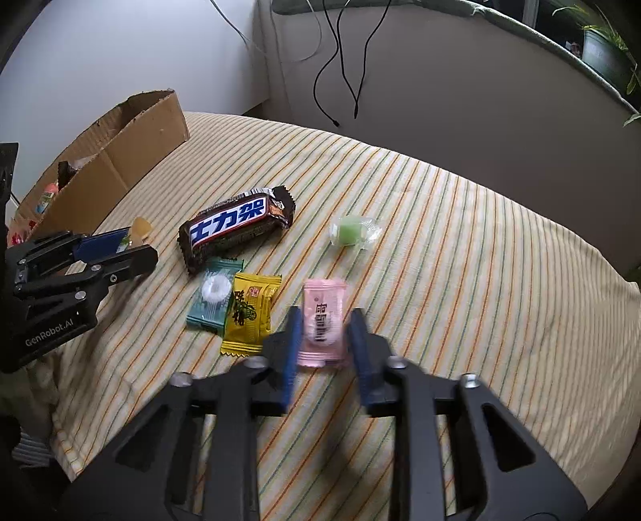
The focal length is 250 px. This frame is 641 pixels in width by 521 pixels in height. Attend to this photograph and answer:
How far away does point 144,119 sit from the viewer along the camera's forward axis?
0.544 ft

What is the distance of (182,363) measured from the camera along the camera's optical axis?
0.359 ft

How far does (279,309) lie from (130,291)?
4.42 inches

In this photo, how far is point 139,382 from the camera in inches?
3.90

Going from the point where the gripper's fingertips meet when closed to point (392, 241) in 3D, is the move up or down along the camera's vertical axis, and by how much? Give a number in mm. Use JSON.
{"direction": "up", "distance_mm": 43}

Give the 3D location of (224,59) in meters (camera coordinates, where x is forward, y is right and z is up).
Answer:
(0.380, -0.211, 0.418)

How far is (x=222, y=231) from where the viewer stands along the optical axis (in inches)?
5.27

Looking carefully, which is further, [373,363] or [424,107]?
[424,107]

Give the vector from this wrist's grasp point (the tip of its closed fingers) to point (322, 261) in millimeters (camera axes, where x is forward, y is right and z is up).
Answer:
(13, -1, 31)

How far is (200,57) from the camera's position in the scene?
0.332 metres

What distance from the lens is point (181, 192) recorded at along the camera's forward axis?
0.181 metres

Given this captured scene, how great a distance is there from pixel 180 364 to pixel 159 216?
122mm

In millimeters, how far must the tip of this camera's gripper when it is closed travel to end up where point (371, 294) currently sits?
29

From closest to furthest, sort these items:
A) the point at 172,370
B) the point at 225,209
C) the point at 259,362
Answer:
the point at 259,362 → the point at 172,370 → the point at 225,209

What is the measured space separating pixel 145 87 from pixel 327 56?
14.50 inches

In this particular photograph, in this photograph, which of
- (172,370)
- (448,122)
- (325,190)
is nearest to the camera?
(172,370)

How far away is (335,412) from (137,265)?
0.479 ft

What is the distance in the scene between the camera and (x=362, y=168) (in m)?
0.184

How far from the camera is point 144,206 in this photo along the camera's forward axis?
17.7 cm

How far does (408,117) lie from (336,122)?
17.9 cm

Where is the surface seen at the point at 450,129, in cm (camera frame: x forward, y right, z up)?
(39.5, 25.3, 24.1)

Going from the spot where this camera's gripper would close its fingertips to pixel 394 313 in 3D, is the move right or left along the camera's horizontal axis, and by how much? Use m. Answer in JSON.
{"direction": "right", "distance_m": 0.037}

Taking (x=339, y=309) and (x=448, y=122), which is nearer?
(x=339, y=309)

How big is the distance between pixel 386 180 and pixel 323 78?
1.423 feet

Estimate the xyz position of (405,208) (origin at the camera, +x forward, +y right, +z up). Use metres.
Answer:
(0.162, 0.058, 0.030)

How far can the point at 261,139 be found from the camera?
21.4 cm

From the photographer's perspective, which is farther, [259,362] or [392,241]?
[392,241]
